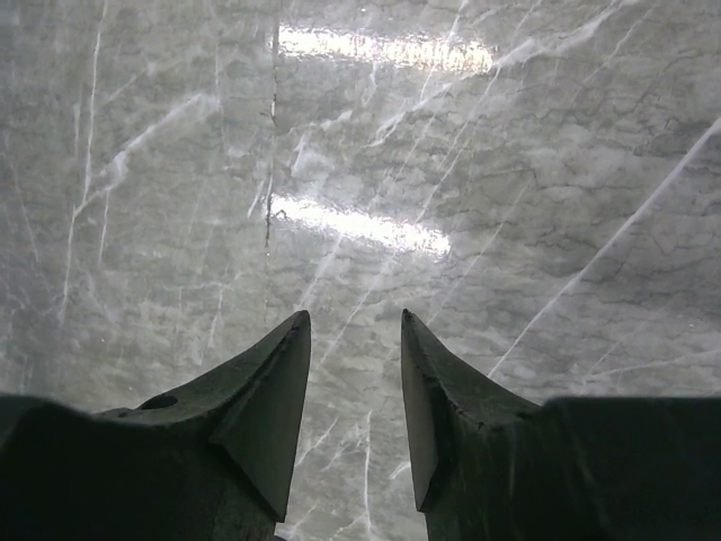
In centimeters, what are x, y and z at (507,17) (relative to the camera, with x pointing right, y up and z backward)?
(5.5, 10.1, -17.6)

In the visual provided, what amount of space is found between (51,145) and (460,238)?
0.933 feet

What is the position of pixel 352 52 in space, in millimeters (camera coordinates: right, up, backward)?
(-8, 100, -204)

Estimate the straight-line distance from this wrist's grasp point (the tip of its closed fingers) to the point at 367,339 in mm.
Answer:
103

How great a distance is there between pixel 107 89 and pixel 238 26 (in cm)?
10.4

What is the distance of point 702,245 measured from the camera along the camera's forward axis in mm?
175

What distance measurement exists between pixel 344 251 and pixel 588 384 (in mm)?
137

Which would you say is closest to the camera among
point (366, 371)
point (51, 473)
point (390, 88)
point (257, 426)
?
point (51, 473)

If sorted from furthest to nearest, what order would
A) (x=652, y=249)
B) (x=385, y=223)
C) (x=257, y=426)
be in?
(x=385, y=223), (x=652, y=249), (x=257, y=426)

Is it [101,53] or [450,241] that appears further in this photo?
[101,53]

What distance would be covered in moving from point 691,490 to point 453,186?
0.18 m

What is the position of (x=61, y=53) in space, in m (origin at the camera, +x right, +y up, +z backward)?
(-0.190, 0.133, -0.271)

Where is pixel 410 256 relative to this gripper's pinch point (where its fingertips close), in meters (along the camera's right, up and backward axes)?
(0.026, 0.024, -0.075)

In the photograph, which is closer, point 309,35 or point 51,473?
point 51,473

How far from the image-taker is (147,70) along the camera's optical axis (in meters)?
0.25

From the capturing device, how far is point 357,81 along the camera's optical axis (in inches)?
8.14

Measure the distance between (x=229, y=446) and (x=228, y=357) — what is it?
0.802 ft

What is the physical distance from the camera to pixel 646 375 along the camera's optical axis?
198 mm

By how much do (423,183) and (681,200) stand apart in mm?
105

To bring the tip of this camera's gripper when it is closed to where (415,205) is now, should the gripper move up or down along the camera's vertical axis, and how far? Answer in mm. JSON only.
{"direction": "up", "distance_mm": 49}

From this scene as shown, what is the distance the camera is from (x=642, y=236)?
18.2 cm

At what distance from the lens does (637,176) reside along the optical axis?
176 mm

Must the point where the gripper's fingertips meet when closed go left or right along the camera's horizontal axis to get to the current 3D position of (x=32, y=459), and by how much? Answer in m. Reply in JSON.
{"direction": "left", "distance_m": 0.021}

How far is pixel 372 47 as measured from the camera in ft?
0.66

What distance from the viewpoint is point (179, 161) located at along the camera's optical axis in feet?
0.86

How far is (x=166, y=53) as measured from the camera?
0.24m

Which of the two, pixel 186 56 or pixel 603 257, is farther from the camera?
pixel 186 56
